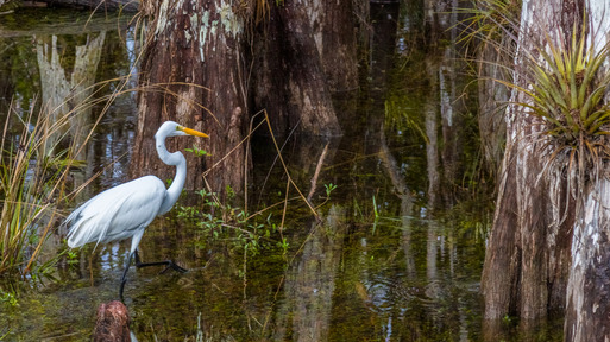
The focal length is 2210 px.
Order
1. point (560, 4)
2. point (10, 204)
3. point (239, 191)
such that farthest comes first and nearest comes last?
point (239, 191) > point (10, 204) > point (560, 4)

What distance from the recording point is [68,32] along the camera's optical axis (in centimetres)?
2383

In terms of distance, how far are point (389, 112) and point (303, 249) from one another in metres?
6.28

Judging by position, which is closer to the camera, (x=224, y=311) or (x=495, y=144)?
(x=224, y=311)

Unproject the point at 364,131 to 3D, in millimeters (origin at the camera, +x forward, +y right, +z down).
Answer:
(18128, 488, -327)

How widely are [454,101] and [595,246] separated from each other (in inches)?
438

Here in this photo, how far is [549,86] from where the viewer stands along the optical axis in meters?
8.30

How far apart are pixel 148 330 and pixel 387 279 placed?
1803 mm

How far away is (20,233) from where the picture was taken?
11945 mm

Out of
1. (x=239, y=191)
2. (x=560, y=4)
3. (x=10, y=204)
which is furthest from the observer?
(x=239, y=191)

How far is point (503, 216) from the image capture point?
1084 centimetres

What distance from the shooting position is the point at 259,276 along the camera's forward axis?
12242 millimetres

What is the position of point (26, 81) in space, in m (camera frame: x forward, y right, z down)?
(20.00, -2.52, -0.81)

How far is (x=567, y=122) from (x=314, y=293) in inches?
144

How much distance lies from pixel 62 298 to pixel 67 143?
6141mm

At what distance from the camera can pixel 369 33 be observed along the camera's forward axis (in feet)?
81.2

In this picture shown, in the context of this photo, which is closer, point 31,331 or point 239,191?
point 31,331

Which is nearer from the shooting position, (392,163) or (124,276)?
(124,276)

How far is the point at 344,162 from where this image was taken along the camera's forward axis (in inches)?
652

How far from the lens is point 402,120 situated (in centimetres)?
1885

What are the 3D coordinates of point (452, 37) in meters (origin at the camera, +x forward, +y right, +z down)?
(24.73, 1.65, -1.50)

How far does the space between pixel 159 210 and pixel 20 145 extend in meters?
0.90

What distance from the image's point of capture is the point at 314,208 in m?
14.5
